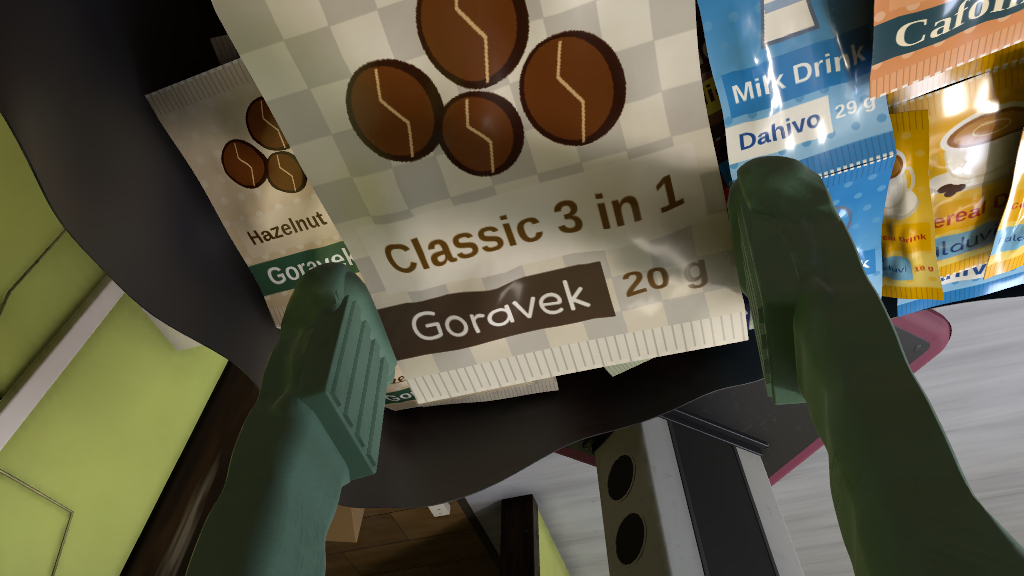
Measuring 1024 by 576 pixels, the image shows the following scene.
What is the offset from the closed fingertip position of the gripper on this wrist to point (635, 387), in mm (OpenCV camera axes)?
(58, 55, 208)

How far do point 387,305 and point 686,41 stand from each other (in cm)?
7.6

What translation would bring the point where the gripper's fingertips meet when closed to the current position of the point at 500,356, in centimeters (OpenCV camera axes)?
(-1.0, 1.7, 0.7)

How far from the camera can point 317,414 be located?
109 millimetres

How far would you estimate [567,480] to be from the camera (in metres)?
1.321

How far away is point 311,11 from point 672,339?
93 mm

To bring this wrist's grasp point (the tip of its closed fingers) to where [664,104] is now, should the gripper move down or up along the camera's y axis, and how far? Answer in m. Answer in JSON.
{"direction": "up", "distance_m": 0.029}

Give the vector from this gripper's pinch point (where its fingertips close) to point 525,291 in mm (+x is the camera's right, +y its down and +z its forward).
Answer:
(-5, 3, -4)

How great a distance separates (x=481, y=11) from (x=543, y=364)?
74 millimetres

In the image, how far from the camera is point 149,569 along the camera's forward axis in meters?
0.374

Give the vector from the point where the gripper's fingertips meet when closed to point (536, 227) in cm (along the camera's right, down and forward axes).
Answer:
(-0.3, -0.9, -1.3)

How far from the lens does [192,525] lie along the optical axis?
413 millimetres

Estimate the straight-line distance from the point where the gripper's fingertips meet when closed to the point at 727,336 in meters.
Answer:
0.040

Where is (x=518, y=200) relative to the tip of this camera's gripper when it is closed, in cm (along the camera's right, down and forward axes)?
(-0.6, -1.4, -1.6)

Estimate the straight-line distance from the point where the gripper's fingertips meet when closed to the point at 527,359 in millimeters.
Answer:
20

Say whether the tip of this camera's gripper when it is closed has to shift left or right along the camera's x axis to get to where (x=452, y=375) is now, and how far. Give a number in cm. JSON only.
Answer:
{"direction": "left", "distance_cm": 2.1}

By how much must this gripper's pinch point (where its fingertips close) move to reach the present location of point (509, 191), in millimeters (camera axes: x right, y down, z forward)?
(-8, -15, -17)

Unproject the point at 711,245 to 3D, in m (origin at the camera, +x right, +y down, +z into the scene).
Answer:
(0.038, -0.008, 0.124)

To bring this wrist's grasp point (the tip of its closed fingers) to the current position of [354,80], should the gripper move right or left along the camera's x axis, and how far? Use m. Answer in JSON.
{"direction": "left", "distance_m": 0.034}

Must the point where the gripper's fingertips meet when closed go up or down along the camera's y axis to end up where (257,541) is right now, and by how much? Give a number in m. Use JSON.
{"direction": "down", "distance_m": 0.036}
